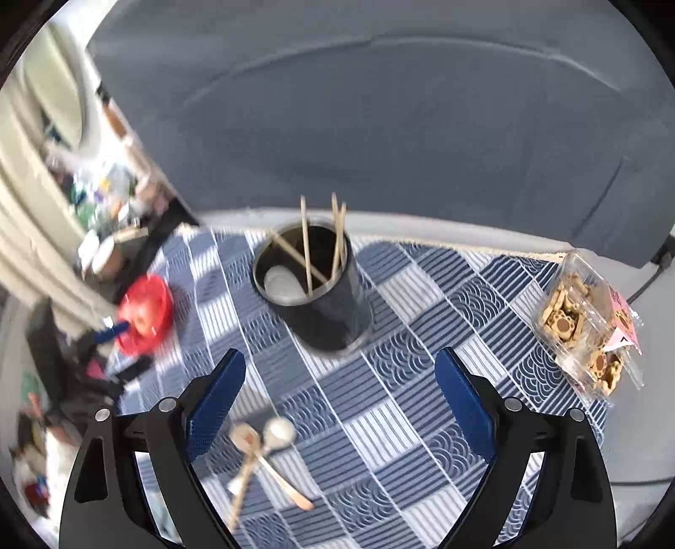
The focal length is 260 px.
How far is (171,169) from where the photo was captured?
0.506 meters

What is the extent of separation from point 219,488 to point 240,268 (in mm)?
406

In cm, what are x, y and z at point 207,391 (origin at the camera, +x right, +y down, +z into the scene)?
(-4.7, 4.0, 8.0)

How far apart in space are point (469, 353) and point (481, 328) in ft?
0.138

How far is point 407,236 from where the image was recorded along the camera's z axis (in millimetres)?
440

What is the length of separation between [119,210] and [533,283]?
109.7 centimetres

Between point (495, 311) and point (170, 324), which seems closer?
point (495, 311)

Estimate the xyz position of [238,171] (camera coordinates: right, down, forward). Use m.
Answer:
(-0.199, -0.222, 0.466)

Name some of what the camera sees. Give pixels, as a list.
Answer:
- biscuit box (591, 325)

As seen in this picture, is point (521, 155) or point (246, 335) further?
point (246, 335)

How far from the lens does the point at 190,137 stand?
401 millimetres

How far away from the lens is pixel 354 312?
11.48 inches

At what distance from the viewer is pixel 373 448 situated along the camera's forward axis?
278 millimetres

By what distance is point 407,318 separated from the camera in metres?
0.362

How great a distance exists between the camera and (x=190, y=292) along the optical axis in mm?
485

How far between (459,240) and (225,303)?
43.5 centimetres

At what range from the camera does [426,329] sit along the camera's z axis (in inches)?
13.56

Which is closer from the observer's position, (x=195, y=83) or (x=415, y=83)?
(x=415, y=83)
